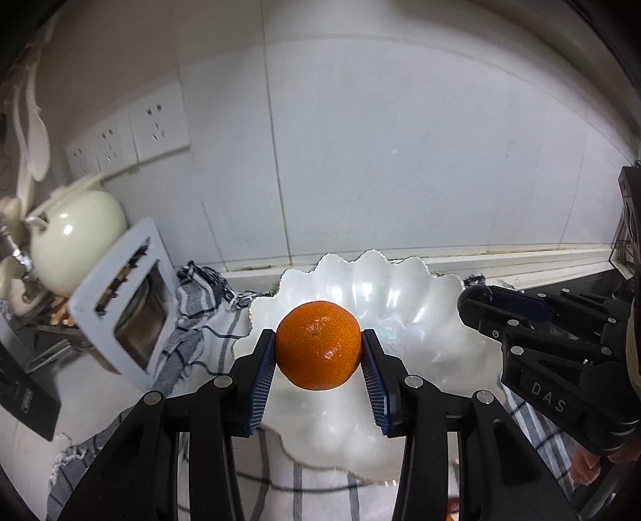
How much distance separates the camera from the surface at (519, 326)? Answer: 0.093m
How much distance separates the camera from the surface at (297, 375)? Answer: 0.103m
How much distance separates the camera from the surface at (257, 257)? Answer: 0.361m
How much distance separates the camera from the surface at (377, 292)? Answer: 0.334m
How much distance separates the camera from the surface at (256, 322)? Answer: 0.259m
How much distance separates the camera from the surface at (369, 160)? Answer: 0.277m
